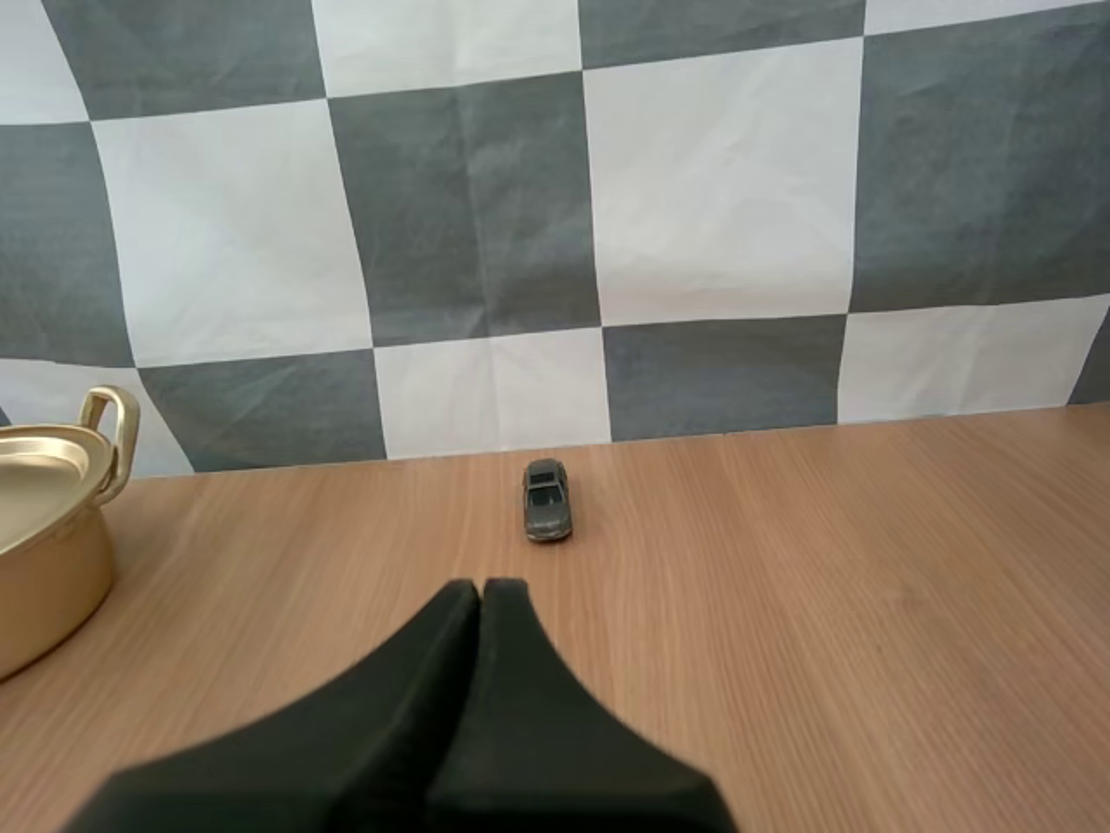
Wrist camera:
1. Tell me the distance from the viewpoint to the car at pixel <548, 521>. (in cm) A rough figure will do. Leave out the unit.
37
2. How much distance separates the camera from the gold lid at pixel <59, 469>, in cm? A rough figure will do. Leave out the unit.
36
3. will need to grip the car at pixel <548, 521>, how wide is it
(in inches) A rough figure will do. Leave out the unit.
1
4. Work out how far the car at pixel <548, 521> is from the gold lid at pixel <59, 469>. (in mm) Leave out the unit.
269
